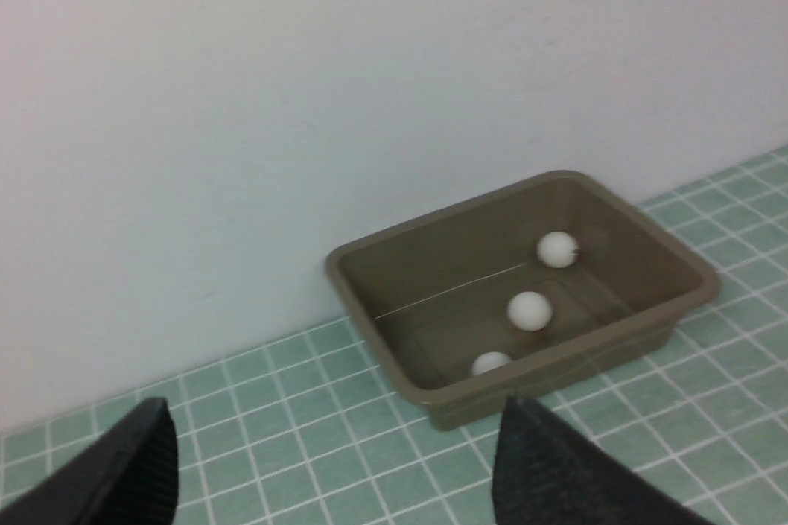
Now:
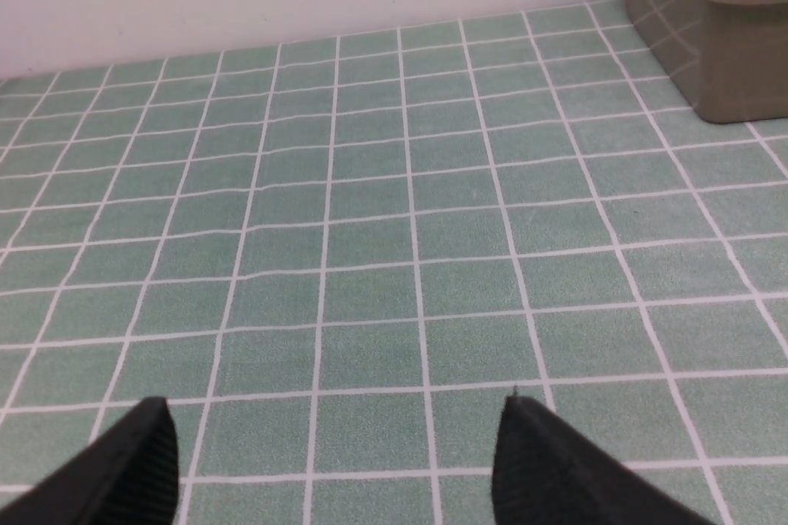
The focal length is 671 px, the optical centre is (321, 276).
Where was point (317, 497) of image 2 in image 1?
out of view
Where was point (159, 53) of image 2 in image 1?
[38, 419]
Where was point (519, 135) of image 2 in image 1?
[329, 463]
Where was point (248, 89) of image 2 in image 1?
hidden
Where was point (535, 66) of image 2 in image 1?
[328, 387]
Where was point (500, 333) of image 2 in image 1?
out of view
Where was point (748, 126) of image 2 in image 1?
[462, 430]
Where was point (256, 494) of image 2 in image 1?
out of view
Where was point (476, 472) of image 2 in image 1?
out of view
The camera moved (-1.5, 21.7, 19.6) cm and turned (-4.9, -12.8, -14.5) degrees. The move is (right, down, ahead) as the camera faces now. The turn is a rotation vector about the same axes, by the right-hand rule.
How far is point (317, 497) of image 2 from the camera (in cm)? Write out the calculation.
Match in image 1: out of view, so can't triangulate
Depth by eye ≈ 25.8 cm
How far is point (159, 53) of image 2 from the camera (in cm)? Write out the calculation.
Match in image 1: (38, 419)
Lens distortion: small
With the camera's turn undone = (38, 419) rotated by (4.9, 12.8, 14.5) degrees = (185, 302)
Parallax in y = 302 − 53 = 249 px
Pixels from centre = 302 − 276 = 26 px
Depth = (focal length × move down − pixels from centre × move ahead) / parallax = (671 × 21.7 − 26 × 19.6) / 249 = (14560.7 − 509.6) / 249 = 14051.1 / 249 = 56.4 cm
